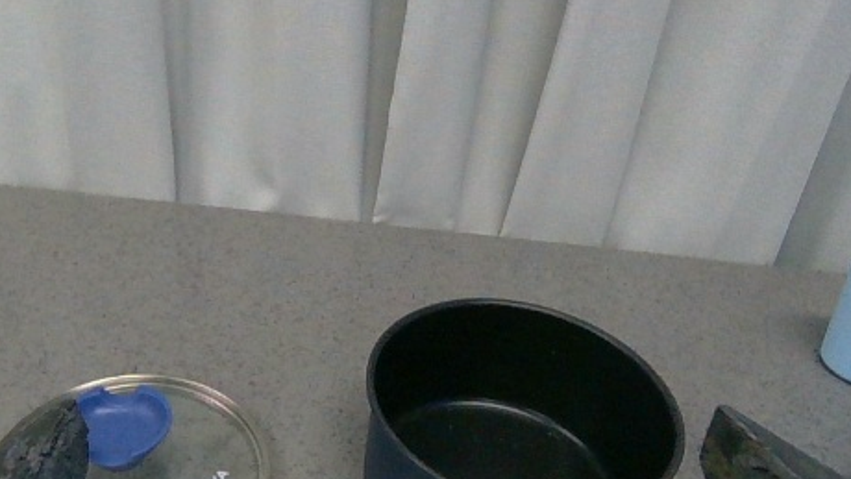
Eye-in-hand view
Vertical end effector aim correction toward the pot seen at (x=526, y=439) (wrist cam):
down
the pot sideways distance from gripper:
right 12.5 centimeters
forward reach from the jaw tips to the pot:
29.1 centimeters
